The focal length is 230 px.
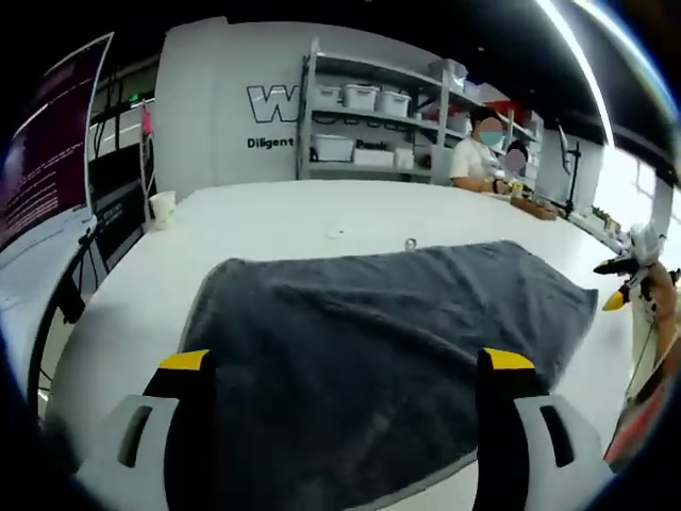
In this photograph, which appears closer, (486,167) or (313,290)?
(313,290)

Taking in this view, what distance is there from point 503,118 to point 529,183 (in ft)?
5.881

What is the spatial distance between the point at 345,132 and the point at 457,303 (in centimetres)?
268.0

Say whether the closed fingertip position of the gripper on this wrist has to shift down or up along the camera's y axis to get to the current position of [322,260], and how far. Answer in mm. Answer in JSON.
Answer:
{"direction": "up", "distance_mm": 42}

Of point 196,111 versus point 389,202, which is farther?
point 196,111

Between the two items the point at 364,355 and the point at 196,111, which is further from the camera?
the point at 196,111

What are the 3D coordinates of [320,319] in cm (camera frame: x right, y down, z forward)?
(-2.6, 6.9, 23.3)

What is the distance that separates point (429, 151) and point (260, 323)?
10.489 ft

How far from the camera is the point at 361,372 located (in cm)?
17.9

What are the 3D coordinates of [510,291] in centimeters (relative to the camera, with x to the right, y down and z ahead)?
(27.5, 6.0, 29.9)

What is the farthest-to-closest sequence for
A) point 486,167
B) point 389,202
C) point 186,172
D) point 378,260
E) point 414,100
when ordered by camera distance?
point 414,100 > point 186,172 > point 486,167 > point 389,202 > point 378,260

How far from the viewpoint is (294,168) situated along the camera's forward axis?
96.12 inches

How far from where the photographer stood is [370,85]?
2227mm

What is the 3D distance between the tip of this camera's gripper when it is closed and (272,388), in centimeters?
8.7

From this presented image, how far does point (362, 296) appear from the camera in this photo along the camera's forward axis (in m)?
0.274

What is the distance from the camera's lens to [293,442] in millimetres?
116

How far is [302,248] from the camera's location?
0.385m

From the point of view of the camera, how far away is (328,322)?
23.2 centimetres

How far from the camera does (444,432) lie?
0.405ft

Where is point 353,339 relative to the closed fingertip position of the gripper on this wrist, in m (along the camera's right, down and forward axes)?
(0.011, 0.033, 0.090)

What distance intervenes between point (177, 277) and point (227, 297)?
0.122m

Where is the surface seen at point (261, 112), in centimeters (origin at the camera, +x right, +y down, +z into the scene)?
(-93.3, -158.8, 202.2)

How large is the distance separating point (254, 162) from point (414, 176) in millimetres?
2069

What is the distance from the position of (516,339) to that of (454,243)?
283 millimetres

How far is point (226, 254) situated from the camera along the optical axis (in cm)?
34.9

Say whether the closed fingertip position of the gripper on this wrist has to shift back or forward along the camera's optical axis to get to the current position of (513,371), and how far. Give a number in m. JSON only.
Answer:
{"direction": "back", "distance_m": 0.057}

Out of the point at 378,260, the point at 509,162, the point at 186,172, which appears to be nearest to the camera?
the point at 378,260
